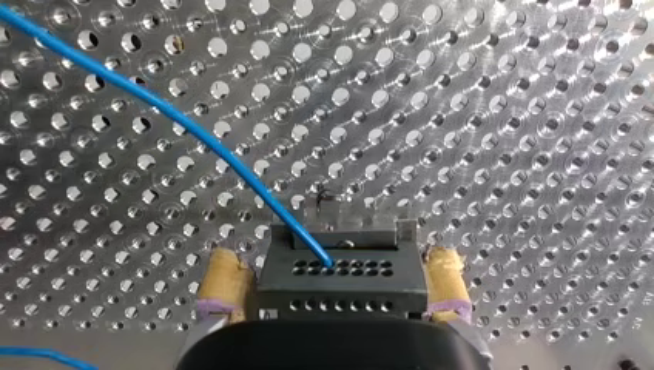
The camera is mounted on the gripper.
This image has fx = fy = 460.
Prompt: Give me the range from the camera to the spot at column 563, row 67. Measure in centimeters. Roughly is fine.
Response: 24 centimeters.

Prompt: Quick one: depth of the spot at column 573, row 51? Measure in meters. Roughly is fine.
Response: 0.24 meters.

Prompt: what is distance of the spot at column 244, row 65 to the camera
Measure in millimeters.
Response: 236 millimeters.

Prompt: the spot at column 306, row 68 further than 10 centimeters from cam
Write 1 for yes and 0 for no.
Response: 1

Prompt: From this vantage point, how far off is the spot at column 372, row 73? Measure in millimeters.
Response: 240 millimeters.

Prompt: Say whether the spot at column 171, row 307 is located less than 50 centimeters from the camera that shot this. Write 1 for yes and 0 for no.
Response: 1

